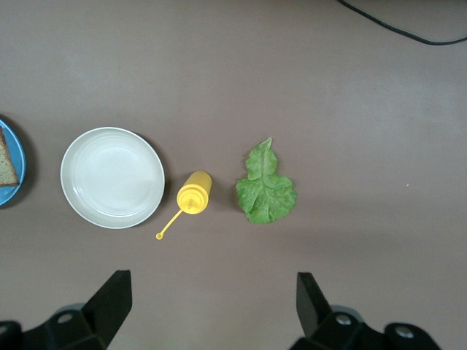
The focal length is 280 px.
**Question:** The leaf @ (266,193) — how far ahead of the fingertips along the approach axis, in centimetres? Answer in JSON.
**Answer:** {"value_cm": 39.5}

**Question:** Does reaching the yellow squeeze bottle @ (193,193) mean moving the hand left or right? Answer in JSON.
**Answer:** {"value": "left"}

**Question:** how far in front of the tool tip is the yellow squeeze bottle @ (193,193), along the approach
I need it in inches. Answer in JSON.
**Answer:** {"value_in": 10.2}

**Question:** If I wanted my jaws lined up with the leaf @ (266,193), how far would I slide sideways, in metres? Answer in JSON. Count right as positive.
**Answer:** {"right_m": 0.076}

